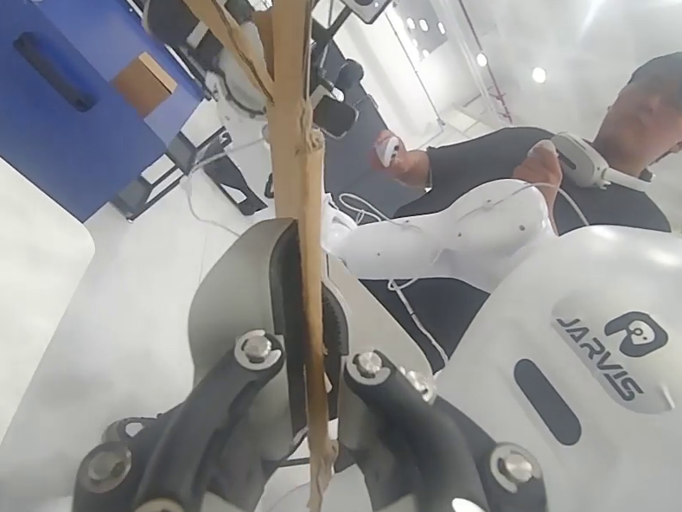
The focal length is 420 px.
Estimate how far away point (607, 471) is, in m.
0.254
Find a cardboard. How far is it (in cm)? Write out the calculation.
Location: (143, 81)
Edges: (128, 64), (162, 102)
Size in pixels = √((162 − 128)² + (102 − 64)²) = 51 px
Real size ≈ 8.5 cm
Depth = focal length × real size / size in pixels = 420 × 8.5 / 51 = 70.0 cm
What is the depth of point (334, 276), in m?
0.123
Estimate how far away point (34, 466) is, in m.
1.025
